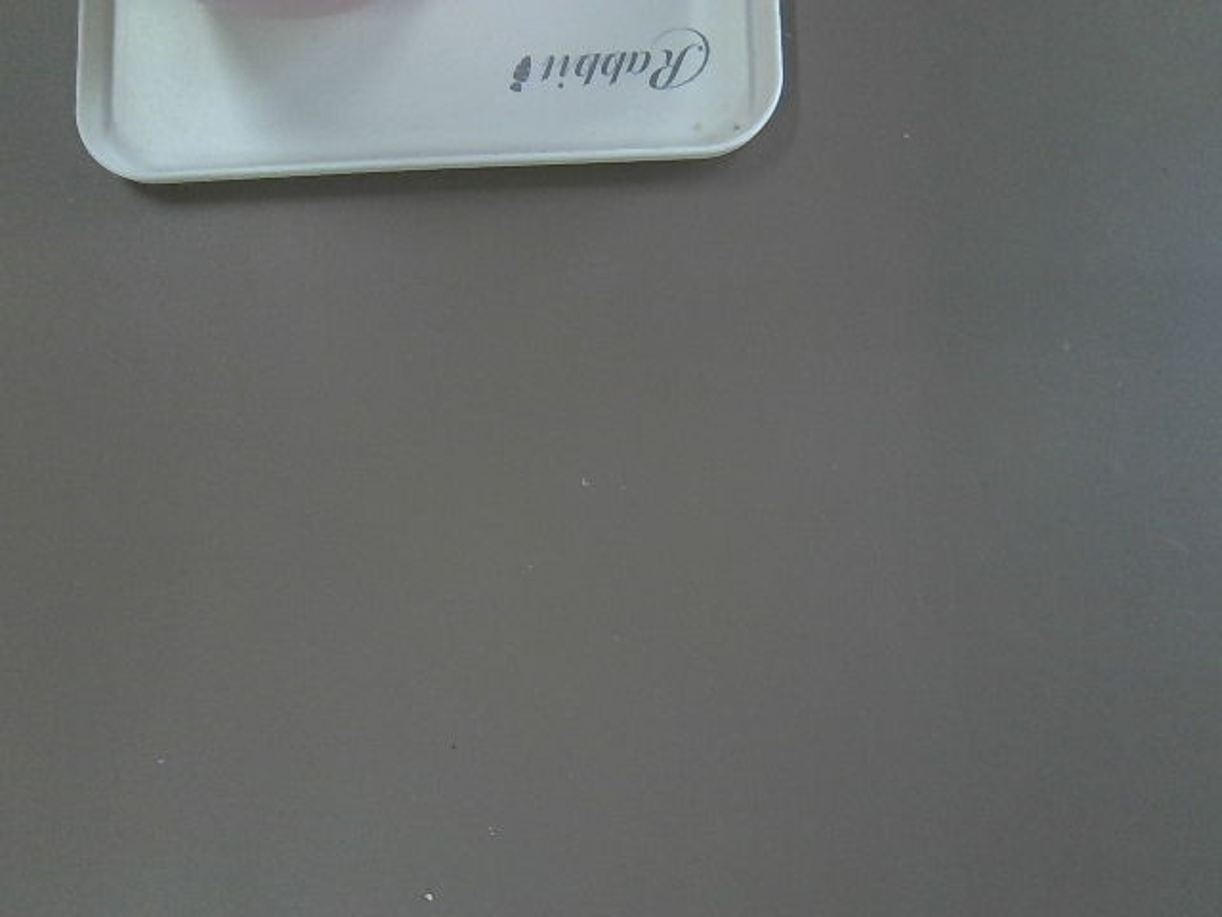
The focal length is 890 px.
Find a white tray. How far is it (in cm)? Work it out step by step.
Position in the image: (428, 85)
Endpoints: (75, 91), (781, 91)
Apparent size = 781 - 75 = 706 px
Real size ≈ 31.1 cm
Depth = focal length · real size / apparent size = 890 · 31.1 / 706 = 39.2 cm
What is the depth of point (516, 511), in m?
0.376
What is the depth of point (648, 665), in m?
0.368
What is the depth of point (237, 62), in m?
0.395
